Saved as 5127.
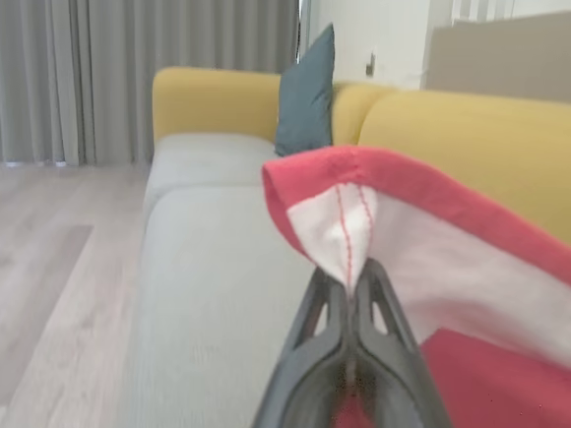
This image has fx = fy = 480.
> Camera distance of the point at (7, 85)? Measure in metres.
About 3.24 metres
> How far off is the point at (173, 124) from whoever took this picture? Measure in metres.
About 2.66 metres
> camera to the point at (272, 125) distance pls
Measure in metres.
About 2.66 metres
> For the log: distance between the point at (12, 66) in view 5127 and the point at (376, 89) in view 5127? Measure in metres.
About 2.61 metres
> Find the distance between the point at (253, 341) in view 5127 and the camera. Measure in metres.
About 0.62 metres
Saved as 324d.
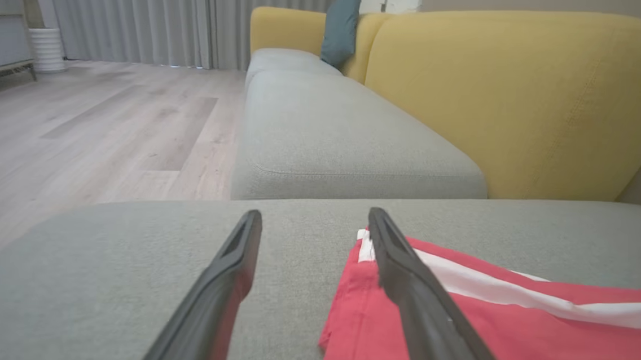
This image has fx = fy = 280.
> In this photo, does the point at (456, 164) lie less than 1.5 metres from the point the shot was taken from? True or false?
True
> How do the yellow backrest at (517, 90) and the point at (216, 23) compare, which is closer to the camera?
The yellow backrest at (517, 90)
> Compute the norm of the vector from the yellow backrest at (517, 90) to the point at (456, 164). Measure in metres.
About 0.21 metres
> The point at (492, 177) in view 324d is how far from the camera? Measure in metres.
About 0.67 metres
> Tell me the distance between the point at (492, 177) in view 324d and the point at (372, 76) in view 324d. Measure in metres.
About 0.93 metres
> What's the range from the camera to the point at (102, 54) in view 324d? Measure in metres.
About 3.02 metres
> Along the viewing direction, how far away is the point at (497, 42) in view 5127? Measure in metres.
About 1.30 metres
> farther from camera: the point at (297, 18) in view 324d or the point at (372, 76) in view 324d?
The point at (297, 18) in view 324d
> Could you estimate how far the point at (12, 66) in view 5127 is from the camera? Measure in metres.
About 3.22 metres
